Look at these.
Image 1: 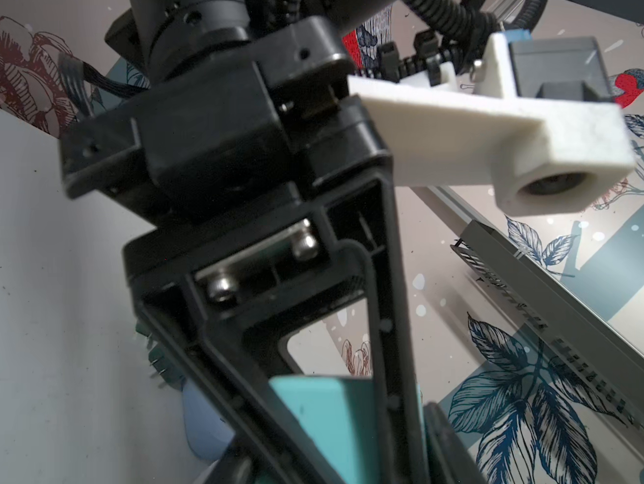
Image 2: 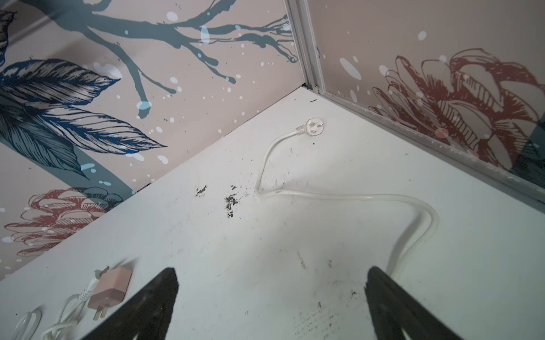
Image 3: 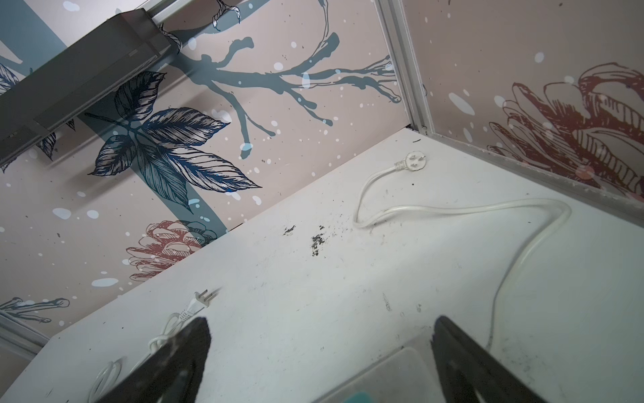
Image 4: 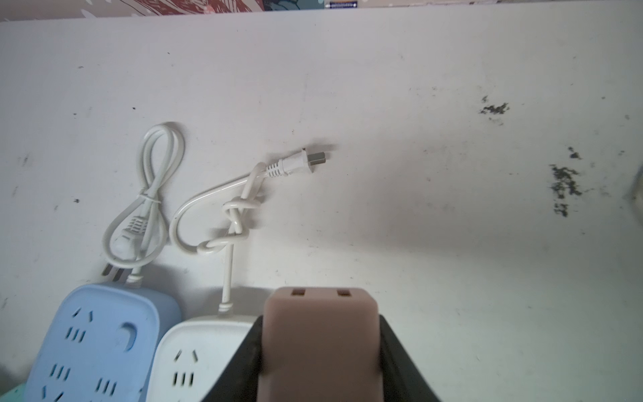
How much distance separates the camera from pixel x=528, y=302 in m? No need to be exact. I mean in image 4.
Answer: 0.19 metres.
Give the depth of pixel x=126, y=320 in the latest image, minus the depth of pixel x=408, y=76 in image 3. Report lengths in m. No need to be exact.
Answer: -0.33 metres.
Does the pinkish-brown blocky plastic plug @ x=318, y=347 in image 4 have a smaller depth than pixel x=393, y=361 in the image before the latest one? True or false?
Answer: True.
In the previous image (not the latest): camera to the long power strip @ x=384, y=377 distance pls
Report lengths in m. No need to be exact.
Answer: 0.20 metres.
